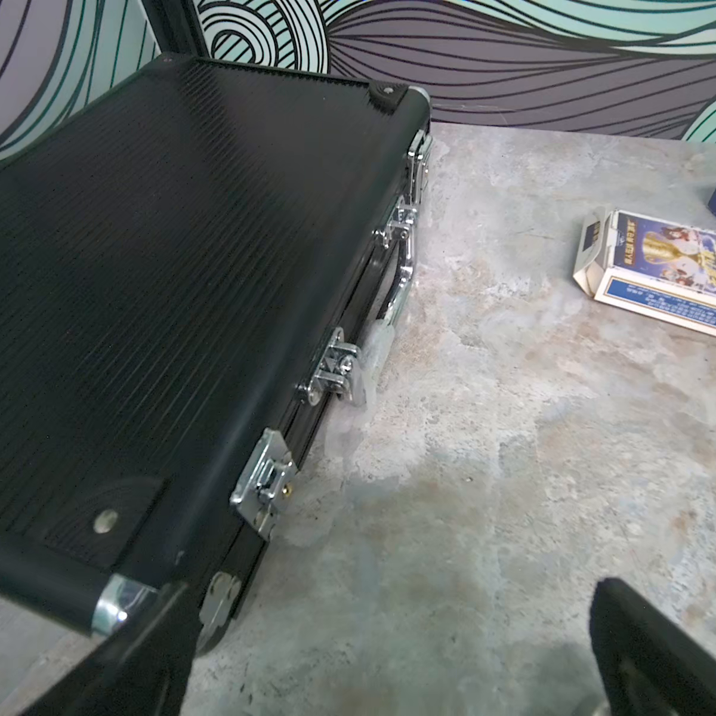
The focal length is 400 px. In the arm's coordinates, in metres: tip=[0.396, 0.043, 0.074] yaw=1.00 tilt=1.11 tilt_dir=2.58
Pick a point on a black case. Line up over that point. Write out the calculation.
Black case: pixel (75, 341)
Spot straight below the gripper: (397, 628)
Error right in the picture ≈ -0.122 m
Error up in the picture ≈ 0.082 m
Picture right, in the arm's axes = (cos(yaw), sin(yaw)) = (cos(1.00), sin(1.00)) = (0.540, 0.841)
Picture up, in the arm's axes = (-sin(yaw), cos(yaw)) = (-0.841, 0.540)
Move = error right * picture right + error up * picture up = -0.122 * (0.540, 0.841) + 0.082 * (-0.841, 0.540) = (-0.135, -0.058) m
Target = tip + move = (0.396, 0.043) + (-0.135, -0.058) = (0.261, -0.015) m
Length of the move = sqrt((-0.135)^2 + (-0.058)^2) = 0.147 m
Lined up before the move (within 0.02 m)? 0.147 >= 0.02, so no
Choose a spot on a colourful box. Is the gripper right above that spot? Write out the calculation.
Colourful box: pixel (692, 277)
Spot straight below the gripper: (397, 628)
Error right in the picture ≈ 0.170 m
Error up in the picture ≈ 0.158 m
Picture right, in the arm's axes = (cos(yaw), sin(yaw)) = (cos(1.00), sin(1.00)) = (0.540, 0.841)
Picture up, in the arm's axes = (-sin(yaw), cos(yaw)) = (-0.841, 0.540)
Move = error right * picture right + error up * picture up = 0.170 * (0.540, 0.841) + 0.158 * (-0.841, 0.540) = (-0.041, 0.228) m
Target = tip + move = (0.396, 0.043) + (-0.041, 0.228) = (0.355, 0.271) m
Length of the move = sqrt((-0.041)^2 + 0.228^2) = 0.232 m
Lined up (within 0.02 m)? 0.232 >= 0.02, so no
